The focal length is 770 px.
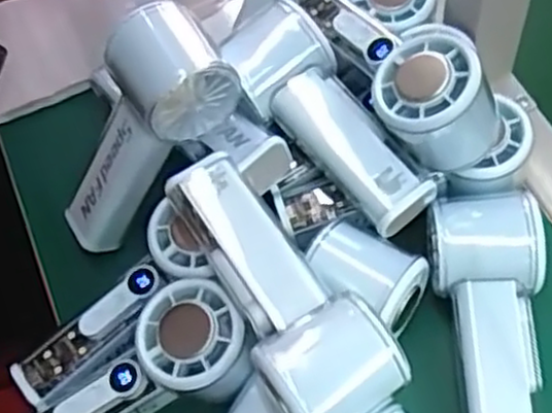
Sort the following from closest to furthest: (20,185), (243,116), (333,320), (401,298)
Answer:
(333,320)
(401,298)
(243,116)
(20,185)

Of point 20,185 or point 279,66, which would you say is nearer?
point 279,66

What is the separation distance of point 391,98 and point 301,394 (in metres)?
0.162

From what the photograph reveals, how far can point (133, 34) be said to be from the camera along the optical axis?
0.415 meters

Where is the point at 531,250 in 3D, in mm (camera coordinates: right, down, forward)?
(138, 24, 411)

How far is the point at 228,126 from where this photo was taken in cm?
44.4

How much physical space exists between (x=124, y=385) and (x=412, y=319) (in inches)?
6.41

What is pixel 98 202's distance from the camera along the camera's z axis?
465 millimetres

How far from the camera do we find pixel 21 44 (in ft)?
1.941

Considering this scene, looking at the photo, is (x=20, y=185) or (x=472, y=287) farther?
(x=20, y=185)

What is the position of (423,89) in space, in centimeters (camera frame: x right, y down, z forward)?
(7.6, -6.0, 39.4)

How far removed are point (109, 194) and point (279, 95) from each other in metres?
0.116

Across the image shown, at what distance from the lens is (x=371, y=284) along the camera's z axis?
40.4cm

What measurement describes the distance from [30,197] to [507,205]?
1.149ft

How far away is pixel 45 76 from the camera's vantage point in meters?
0.614

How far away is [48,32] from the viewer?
589 mm

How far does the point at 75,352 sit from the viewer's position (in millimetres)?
433

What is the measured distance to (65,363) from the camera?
43.1cm

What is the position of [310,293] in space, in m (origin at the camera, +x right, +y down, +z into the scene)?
(0.017, 0.042, 0.374)

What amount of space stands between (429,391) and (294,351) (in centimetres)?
11.2

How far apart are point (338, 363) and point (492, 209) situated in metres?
0.141

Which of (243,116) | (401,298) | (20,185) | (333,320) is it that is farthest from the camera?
(20,185)

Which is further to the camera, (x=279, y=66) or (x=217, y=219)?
(x=279, y=66)
